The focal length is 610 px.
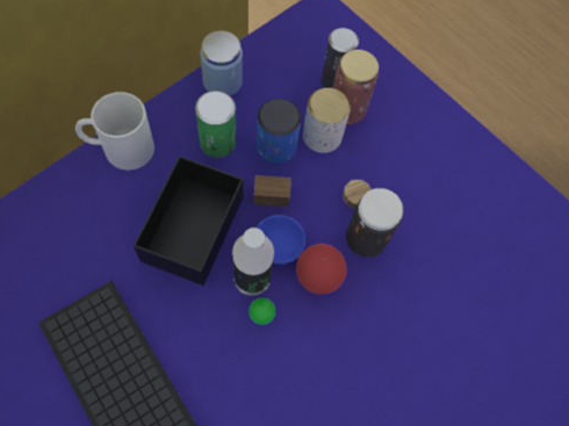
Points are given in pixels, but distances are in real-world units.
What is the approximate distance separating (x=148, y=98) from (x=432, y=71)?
967mm

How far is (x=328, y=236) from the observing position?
1076mm

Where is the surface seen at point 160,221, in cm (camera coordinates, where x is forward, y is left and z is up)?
(105.8, 21.4, -1.4)

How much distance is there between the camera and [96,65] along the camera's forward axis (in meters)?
1.391

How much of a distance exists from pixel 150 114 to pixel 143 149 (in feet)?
0.374

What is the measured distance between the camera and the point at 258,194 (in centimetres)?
105.7

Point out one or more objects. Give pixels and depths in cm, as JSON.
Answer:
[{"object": "cylinder", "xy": [354, 192], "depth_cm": 109.1}, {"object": "mug", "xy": [119, 122], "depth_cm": 110.9}, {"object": "block", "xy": [272, 190], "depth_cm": 106.1}, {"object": "can", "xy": [216, 123], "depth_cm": 101.7}]

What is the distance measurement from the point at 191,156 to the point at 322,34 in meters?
0.385

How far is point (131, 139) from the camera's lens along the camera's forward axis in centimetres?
102.0

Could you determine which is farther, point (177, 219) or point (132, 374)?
point (177, 219)

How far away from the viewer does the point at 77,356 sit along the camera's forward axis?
0.953 m

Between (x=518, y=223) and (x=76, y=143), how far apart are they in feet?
3.503

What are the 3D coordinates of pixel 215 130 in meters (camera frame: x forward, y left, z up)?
(1.035, 0.117, 0.139)

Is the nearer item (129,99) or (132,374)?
(132,374)

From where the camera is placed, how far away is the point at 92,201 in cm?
107.5

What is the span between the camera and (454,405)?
972 mm

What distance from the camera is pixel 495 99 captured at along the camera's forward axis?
2.015 meters
